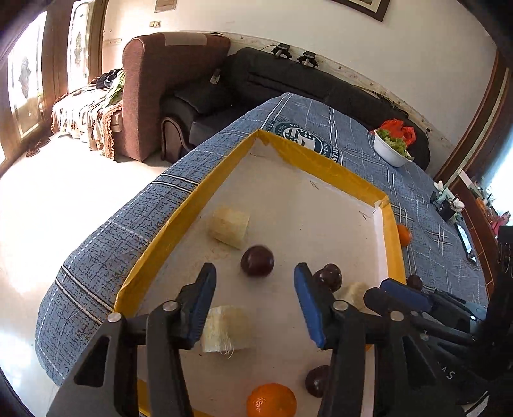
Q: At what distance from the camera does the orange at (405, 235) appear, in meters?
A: The depth is 0.240 m.
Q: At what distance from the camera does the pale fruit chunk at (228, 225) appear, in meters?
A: The depth is 0.165 m.
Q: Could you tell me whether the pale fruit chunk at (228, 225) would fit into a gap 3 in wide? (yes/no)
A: Yes.
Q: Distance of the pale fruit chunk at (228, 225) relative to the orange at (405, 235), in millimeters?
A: I'd say 265 mm.
